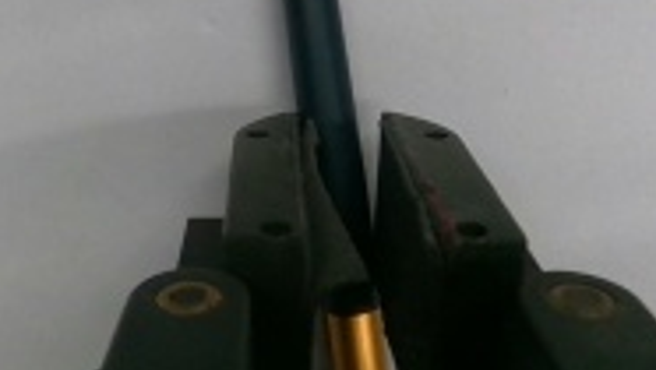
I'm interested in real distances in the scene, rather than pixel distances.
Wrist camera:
distance from pixel [305, 114] to pixel [171, 209] is roughly 1 inch
The depth of pixel [305, 114] is 4 inches.
The distance of pixel [181, 333] from pixel [37, 44] is about 2 inches.
The distance between the lens and pixel [470, 230] is 3 inches.
Of pixel [75, 329] and pixel [181, 333], the one nearer the lens is pixel [181, 333].
Along the camera's viewing axis, pixel [37, 44] is 4 inches out.
Pixel [541, 315] appears at a camera distance of 3 inches.
